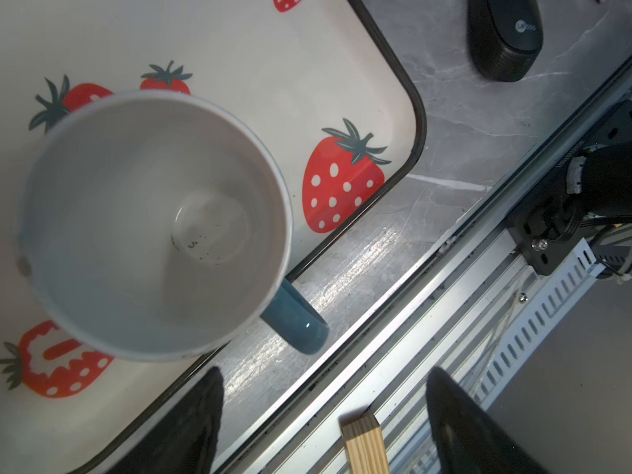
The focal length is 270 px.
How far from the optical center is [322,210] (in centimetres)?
20.5

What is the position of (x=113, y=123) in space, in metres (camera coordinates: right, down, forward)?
(-0.067, -0.035, 0.091)

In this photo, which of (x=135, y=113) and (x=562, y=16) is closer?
(x=135, y=113)

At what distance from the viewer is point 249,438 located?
21.4 cm

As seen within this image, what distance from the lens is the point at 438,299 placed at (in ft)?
0.781

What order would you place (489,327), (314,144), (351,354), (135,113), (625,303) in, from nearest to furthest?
(135,113)
(314,144)
(351,354)
(489,327)
(625,303)

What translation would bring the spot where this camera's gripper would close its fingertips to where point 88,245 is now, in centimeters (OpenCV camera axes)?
(-8.7, -4.7, 0.7)

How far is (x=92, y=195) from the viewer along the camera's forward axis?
0.102 metres

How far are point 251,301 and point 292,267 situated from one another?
0.317 feet

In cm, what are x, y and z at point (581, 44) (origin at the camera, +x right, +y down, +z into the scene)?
(27.5, -18.6, 26.0)

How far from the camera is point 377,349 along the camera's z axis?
22.6cm

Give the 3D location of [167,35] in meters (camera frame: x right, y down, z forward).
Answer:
(-0.099, -0.127, 0.181)

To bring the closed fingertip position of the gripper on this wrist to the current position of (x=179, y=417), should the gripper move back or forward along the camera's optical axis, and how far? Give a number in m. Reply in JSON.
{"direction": "back", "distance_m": 0.022}

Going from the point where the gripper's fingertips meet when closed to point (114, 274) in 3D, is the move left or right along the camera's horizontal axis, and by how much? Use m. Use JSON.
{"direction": "left", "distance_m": 0.083}

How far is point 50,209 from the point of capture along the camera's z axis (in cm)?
8.7

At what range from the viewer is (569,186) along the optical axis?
0.793 ft

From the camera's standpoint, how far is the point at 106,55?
0.174m

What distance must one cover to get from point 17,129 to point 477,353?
0.377m

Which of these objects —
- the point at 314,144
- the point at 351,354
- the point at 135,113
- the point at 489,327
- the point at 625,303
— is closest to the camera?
the point at 135,113

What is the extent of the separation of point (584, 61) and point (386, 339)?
33.6 centimetres

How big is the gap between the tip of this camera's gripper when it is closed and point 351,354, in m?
0.140

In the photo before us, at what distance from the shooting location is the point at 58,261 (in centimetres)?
8.9

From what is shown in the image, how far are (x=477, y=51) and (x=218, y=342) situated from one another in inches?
11.35

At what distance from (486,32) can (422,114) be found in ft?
0.300

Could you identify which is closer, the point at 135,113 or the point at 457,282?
the point at 135,113

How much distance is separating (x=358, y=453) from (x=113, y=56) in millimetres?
311

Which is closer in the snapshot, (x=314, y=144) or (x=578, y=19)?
(x=314, y=144)
